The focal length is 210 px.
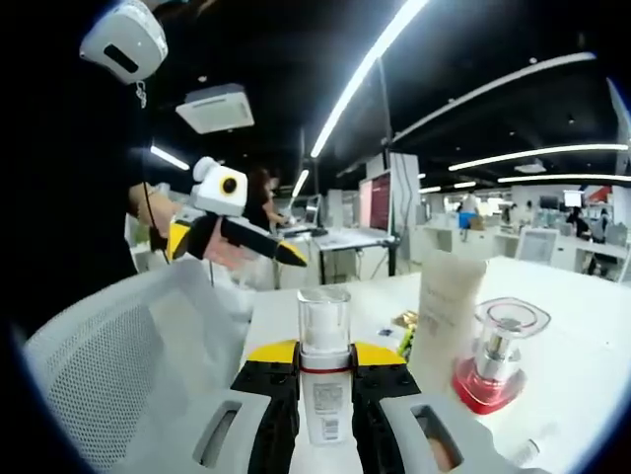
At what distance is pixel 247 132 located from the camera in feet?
10.877

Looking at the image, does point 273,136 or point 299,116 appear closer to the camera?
point 299,116

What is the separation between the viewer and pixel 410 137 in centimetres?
373.5

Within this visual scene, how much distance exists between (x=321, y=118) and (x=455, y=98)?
222.0 cm

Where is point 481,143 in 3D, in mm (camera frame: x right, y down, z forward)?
(3375, -2236, 3251)

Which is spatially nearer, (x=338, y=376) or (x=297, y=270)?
(x=338, y=376)

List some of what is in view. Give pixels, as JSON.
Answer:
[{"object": "clear-capped bottle", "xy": [324, 385]}]

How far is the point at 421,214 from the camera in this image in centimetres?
386.7

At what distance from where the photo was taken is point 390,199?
68.5cm

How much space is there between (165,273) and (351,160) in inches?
31.99

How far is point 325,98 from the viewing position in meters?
2.472

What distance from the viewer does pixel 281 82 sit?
2031mm

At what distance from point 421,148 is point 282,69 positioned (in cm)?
368.6

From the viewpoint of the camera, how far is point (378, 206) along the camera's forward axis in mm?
787

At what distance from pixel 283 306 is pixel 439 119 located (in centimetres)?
390.1

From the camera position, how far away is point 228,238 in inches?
11.06

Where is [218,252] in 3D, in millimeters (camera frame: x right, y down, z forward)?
(-170, 11, 292)

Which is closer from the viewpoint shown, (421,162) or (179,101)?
(179,101)
